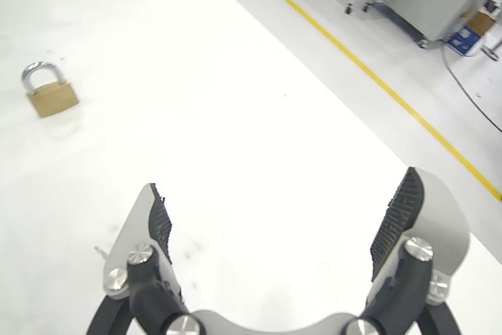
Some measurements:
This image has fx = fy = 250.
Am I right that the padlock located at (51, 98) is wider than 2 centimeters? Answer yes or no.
yes

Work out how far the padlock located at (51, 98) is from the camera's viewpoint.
10.0 inches

